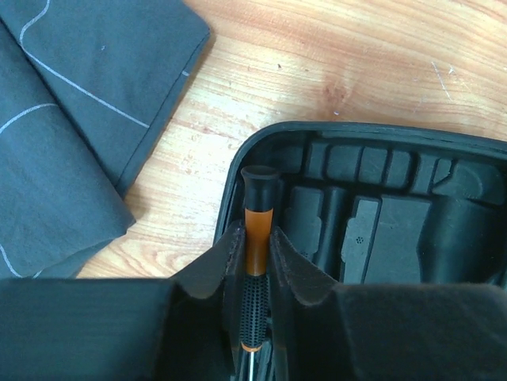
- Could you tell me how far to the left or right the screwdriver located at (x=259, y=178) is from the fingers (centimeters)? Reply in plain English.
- The lateral move that lines the hand up with the screwdriver is 0.1 cm right.
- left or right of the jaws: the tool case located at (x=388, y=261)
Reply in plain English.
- With respect to the fingers, the tool case located at (x=388, y=261) is located on the right.
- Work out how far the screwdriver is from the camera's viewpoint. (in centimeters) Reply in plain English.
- The z-distance from the camera to the screwdriver is 11.9 cm.
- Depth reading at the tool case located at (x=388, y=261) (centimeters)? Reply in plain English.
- The depth of the tool case located at (x=388, y=261) is 15.8 cm.
